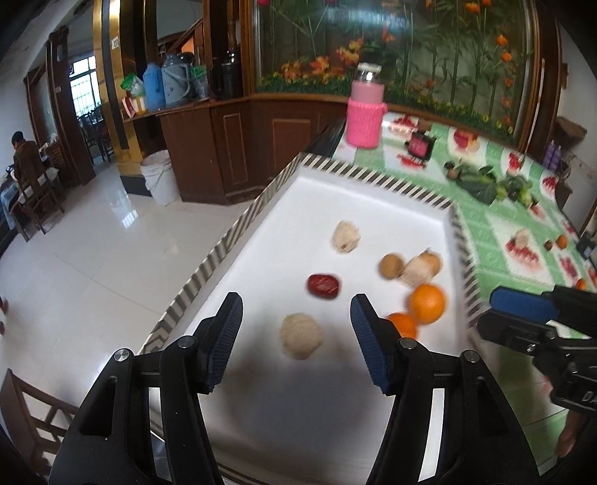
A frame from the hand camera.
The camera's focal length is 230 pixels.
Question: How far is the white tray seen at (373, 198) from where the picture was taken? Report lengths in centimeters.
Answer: 29.0

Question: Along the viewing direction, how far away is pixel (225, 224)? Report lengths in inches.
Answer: 55.8

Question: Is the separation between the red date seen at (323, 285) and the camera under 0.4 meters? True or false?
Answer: true

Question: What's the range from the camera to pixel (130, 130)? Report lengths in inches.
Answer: 51.7

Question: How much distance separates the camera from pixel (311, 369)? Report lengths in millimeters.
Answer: 145

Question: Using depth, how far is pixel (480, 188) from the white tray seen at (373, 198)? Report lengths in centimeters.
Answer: 26.3

